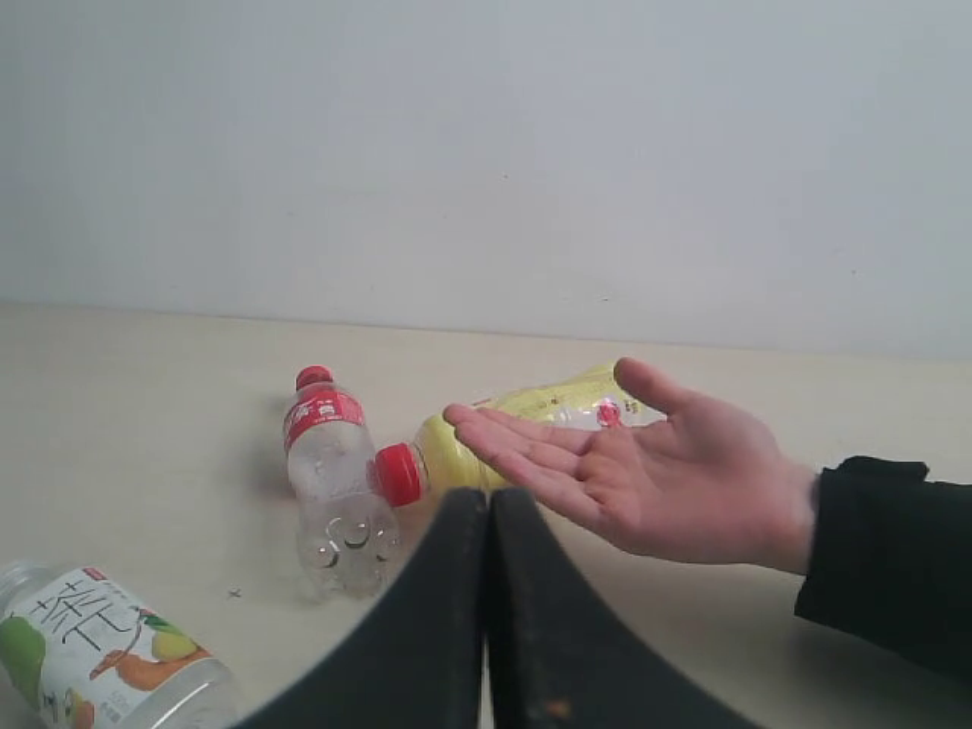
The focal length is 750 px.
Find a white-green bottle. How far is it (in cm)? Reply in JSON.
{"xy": [88, 656], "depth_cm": 35.4}
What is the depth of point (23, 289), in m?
0.94
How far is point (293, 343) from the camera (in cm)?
78.9
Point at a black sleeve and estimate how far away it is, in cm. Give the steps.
Position in the image: (889, 576)
Edge pixels: (883, 646), (917, 463)
Span in pixels = sqrt((917 - 883)^2 + (646 - 463)^2) = 186 px
Physical span ≈ 8.4 cm
Depth = focal length * physical span / span in pixels = 750 * 8.4 / 186 = 33.9 cm
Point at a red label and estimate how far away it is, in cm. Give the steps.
Position in the image: (322, 406)
Edge pixels: (284, 425), (356, 400)
Span in pixels = sqrt((356 - 284)^2 + (425 - 400)^2) = 76 px
Physical span ≈ 5.4 cm
Depth = focal length * physical span / span in pixels = 750 * 5.4 / 76 = 53.3 cm
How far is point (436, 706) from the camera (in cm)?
6.3
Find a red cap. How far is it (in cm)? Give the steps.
Position in the image: (400, 477)
Edge pixels: (390, 447), (408, 503)
Span in pixels = sqrt((408 - 390)^2 + (503 - 447)^2) = 59 px
Physical span ≈ 3.9 cm
Depth = focal length * physical span / span in pixels = 750 * 3.9 / 59 = 49.6 cm
